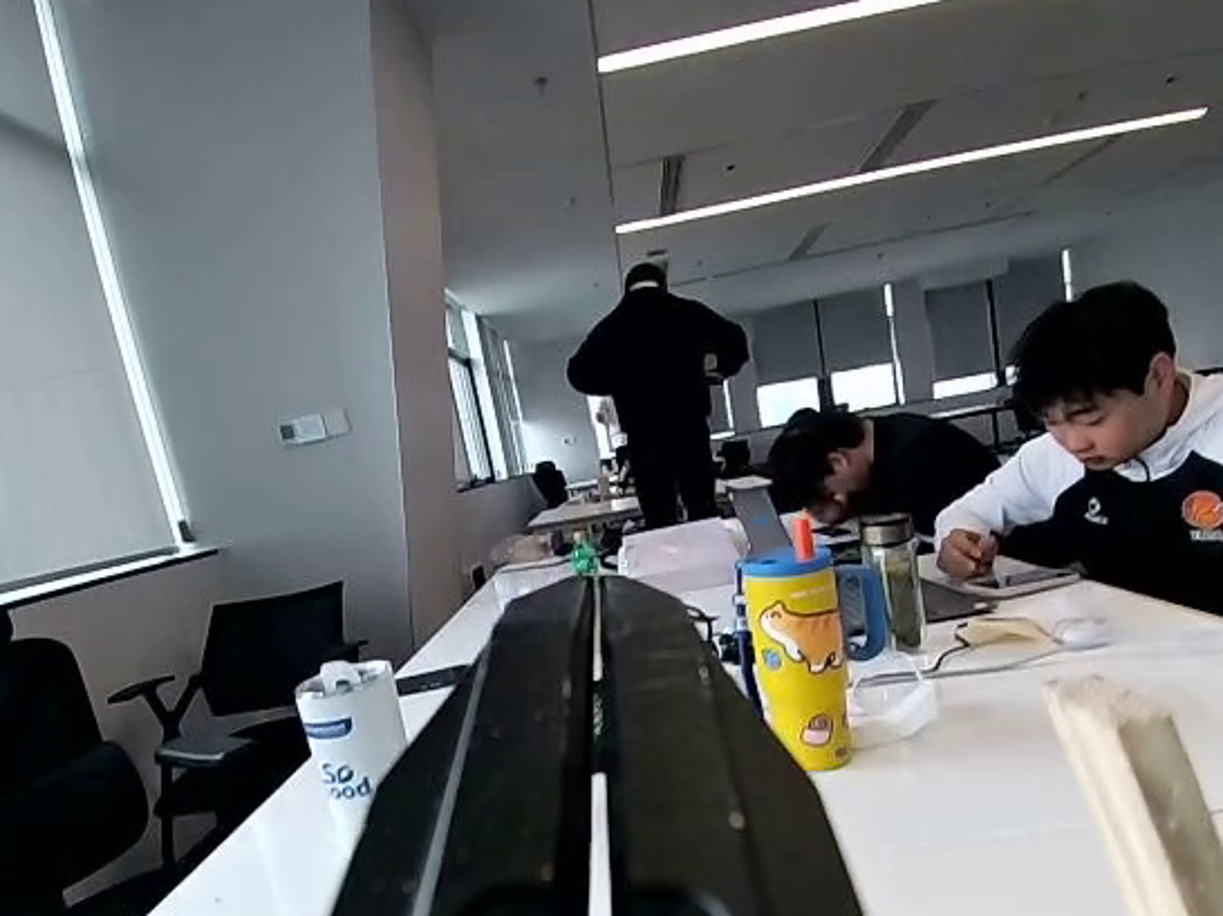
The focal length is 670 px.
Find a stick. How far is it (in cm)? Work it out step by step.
Location: (1123, 746)
Endpoints: (1120, 880), (1220, 841)
Size in the image = sqrt((1220 - 1120)**2 + (880 - 841)**2) = 107 px
Real size ~ 3.1 cm
Distance = focal length * real size / size in the image = 670 * 3.1 / 107 = 19.4 cm
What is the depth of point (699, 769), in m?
0.061
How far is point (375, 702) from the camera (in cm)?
60.5
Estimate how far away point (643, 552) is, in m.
1.526
